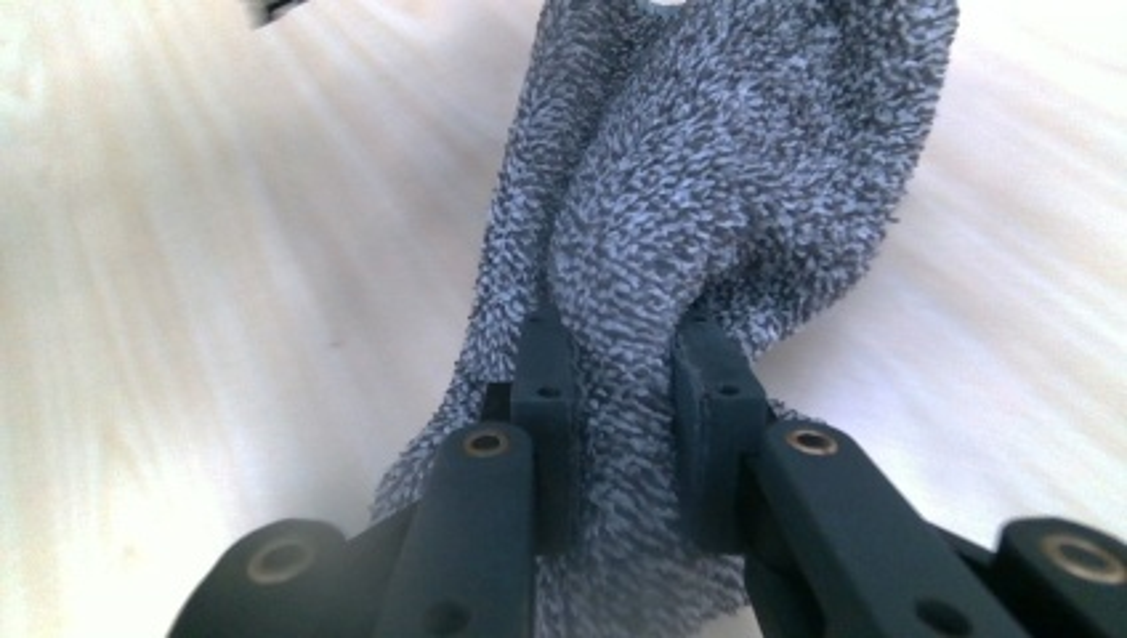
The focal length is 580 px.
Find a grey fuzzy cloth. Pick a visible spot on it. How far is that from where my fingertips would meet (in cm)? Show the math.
Where the fingertips would meet: at (607, 362), depth ~ 11.2 cm
Grey fuzzy cloth: at (718, 134), depth ~ 9.3 cm
Forward = object depth - fingertip depth = 9.3 - 11.2 = -1.9 cm
Right of the fingertips ~ 1.6 cm
Down from the fingertips ~ -3.8 cm
Distance = sqrt(forward**2 + right**2 + down**2) = sqrt((-1.9)**2 + 1.6**2 + (-3.8)**2) = 4.5 cm
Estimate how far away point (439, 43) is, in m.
0.224
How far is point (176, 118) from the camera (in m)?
0.245
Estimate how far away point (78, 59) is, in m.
0.284
